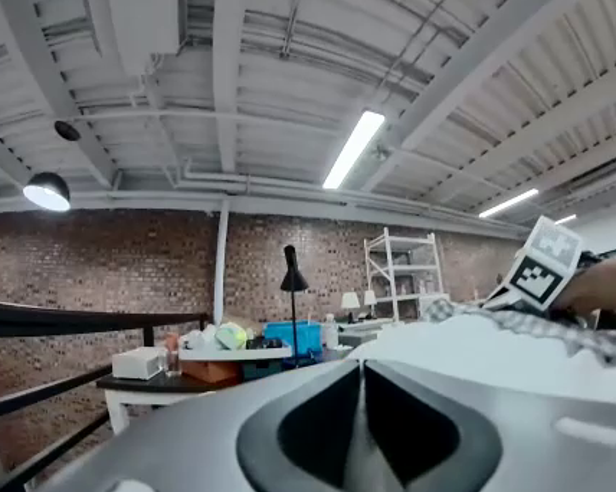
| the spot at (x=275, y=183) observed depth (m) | 2.81 |
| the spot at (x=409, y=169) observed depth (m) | 2.97 |
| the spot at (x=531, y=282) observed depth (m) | 0.17 |
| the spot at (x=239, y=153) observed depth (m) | 2.77 |
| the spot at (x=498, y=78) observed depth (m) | 1.32 |
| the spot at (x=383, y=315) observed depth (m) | 3.01 |
